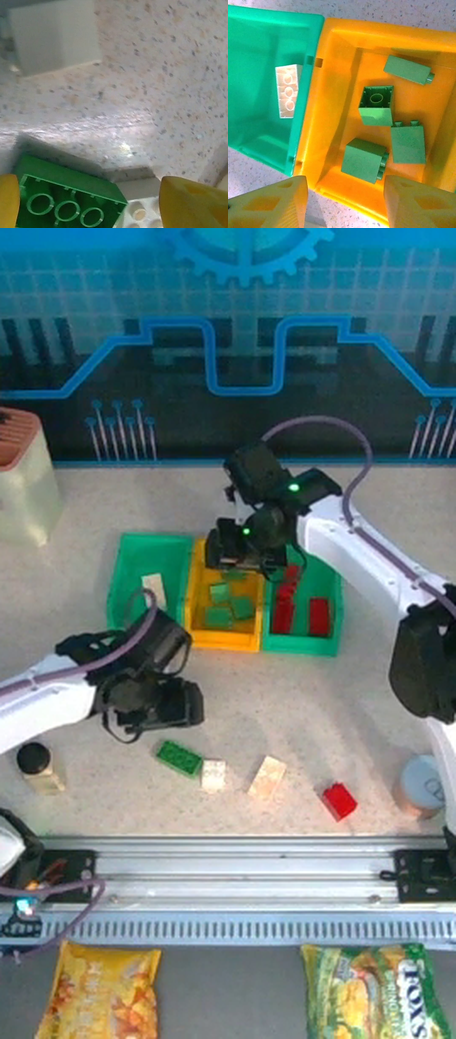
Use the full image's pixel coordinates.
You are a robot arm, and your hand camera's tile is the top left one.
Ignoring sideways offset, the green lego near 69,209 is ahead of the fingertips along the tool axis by 1.3 in.
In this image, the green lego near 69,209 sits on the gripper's left.
